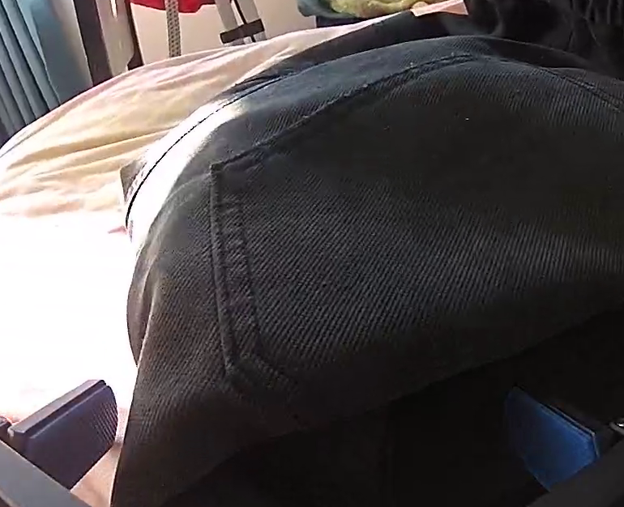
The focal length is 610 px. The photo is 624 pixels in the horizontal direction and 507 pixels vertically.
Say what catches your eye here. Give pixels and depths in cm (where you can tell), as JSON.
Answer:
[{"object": "black trousers", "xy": [467, 228]}, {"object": "bed", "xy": [21, 195], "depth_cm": 54.7}]

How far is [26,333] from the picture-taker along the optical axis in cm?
35.5

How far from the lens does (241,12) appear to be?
3.848 ft

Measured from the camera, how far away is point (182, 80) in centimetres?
64.9

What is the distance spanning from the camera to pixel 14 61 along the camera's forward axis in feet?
5.325

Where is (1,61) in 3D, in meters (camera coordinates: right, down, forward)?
(-0.951, -0.584, 1.620)

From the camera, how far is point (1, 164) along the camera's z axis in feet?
2.037

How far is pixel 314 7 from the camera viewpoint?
1.437 metres

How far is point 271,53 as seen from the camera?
0.656 metres

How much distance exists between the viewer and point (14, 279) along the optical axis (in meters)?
0.422
